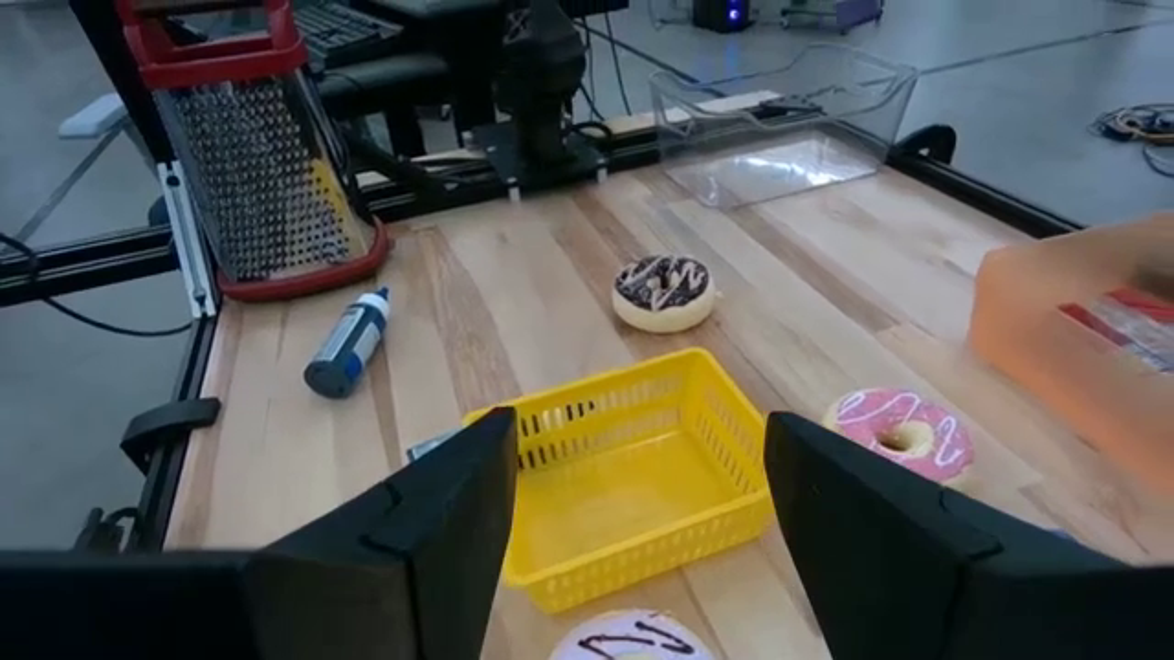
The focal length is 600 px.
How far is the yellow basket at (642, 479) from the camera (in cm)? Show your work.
Physical size: about 11.4 cm
Edge pixels: (597, 376), (655, 572)
Apparent size = sqrt((655 - 597)^2 + (572 - 376)^2) = 204 px
Distance from the camera = focal length * physical size / apparent size = 600 * 11.4 / 204 = 33.5 cm
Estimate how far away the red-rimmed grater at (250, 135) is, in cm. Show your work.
Physical size: about 12.7 cm
Edge pixels: (179, 163), (321, 109)
Apparent size = sqrt((321 - 179)^2 + (163 - 109)^2) = 152 px
Distance from the camera = focal length * physical size / apparent size = 600 * 12.7 / 152 = 50.1 cm
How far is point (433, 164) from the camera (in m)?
0.749
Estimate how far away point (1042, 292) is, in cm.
43.8
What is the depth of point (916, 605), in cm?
6.5
